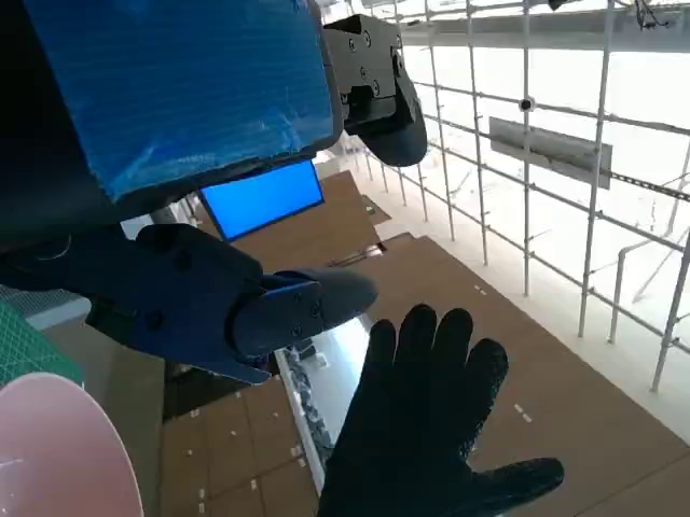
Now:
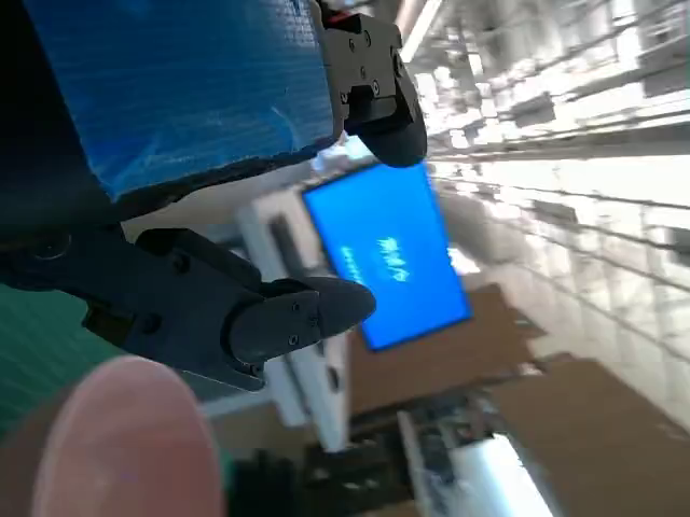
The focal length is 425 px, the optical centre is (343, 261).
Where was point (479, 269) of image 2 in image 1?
[332, 158]
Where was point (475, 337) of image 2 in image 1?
[330, 225]
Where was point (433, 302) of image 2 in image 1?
[289, 188]
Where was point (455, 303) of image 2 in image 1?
[310, 188]
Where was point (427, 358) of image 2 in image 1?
[285, 247]
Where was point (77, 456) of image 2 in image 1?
out of view
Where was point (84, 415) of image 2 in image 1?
out of view
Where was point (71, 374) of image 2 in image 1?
out of view
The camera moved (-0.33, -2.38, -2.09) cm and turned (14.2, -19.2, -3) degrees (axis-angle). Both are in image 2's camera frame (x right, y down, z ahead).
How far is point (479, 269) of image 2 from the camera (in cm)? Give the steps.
Match in image 1: (332, 158)
Lens distortion: small
Corrected for the turn = (332, 158) rotated by (-14.2, 19.2, 3) degrees = (480, 267)
Disparity in y = 267 - 269 = -2 px, too small to triangulate
Depth by eye: about 544.3 cm
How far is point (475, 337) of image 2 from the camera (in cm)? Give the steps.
Match in image 1: (330, 225)
Lens distortion: small
Corrected for the turn = (330, 225) rotated by (-14.2, 19.2, 3) degrees = (477, 336)
Disparity in x = 477 - 475 = 2 px, too small to triangulate
Depth by eye: about 400.8 cm
